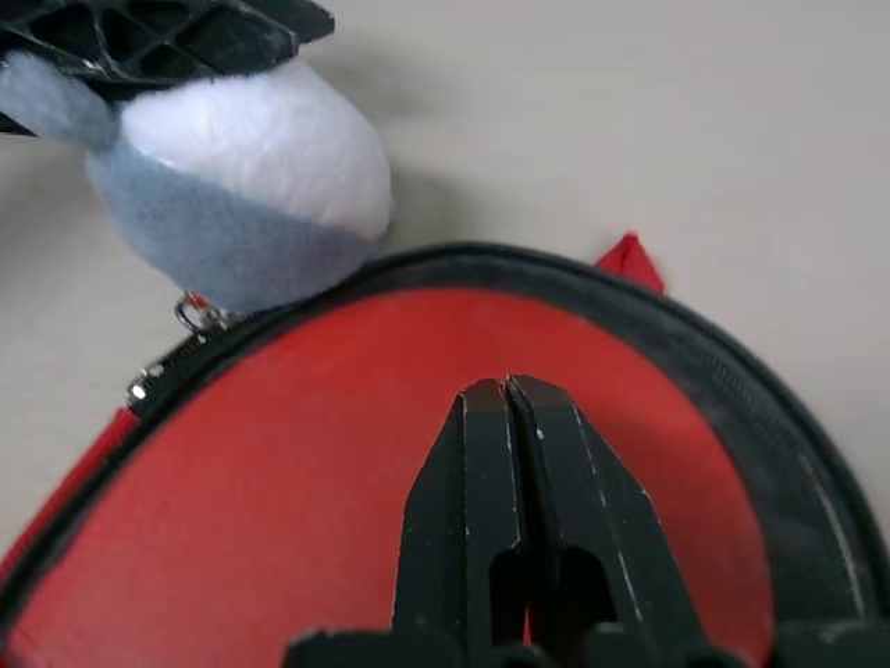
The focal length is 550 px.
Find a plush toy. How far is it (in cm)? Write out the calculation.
Pixel: (245, 184)
Endpoints: (190, 292), (197, 80)
Size in the image = √((197 − 190)² + (292 − 80)²) = 212 px
Actual size ≈ 5.3 cm
Depth = focal length × actual size / size in the image = 550 × 5.3 / 212 = 13.8 cm
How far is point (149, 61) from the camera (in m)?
0.118
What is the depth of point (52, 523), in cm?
12.2
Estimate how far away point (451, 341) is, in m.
0.136
